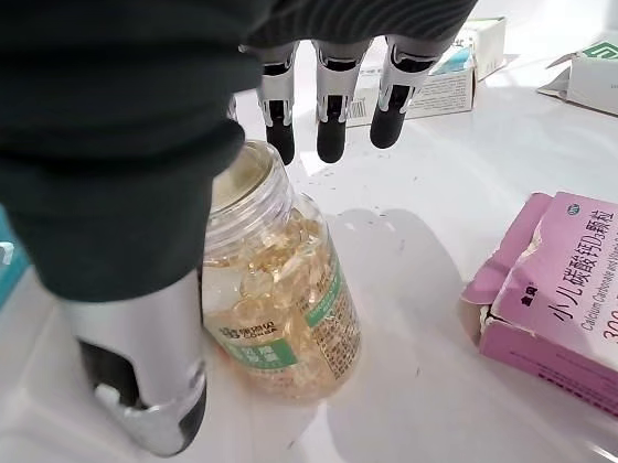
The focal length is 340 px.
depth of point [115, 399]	7 cm.
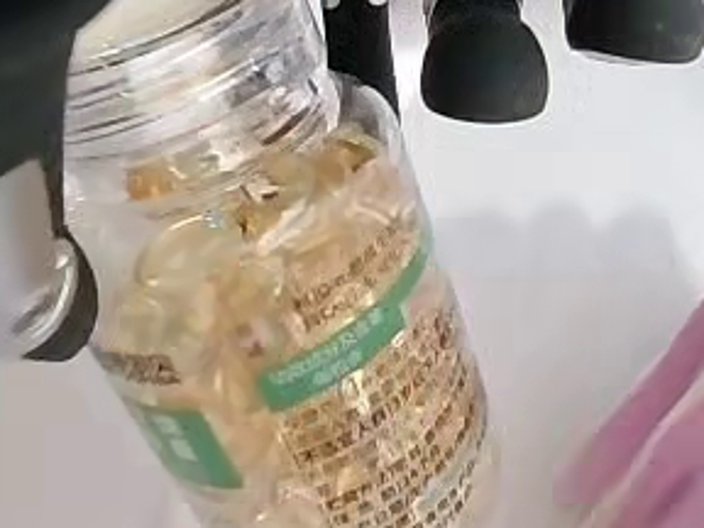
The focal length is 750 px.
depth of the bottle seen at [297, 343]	8 cm.
